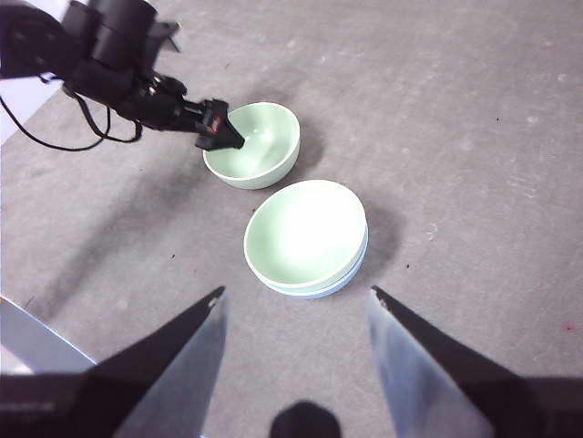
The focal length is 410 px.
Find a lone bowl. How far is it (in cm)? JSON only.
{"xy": [252, 147], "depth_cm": 60.0}
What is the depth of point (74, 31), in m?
0.39
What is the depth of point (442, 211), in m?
0.48
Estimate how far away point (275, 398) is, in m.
0.42
